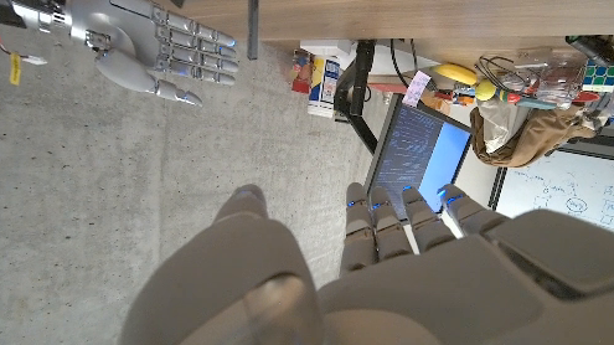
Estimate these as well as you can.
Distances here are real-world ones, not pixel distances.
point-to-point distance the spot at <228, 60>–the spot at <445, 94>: 1354 millimetres.
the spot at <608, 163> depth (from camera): 1271 millimetres.
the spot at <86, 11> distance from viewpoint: 385 millimetres.
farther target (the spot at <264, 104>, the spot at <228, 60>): The spot at <264, 104>.
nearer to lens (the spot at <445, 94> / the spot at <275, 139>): The spot at <275, 139>.
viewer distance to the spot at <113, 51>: 404 millimetres.
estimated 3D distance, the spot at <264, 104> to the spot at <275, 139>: 152 millimetres.
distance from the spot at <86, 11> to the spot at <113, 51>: 44 millimetres.
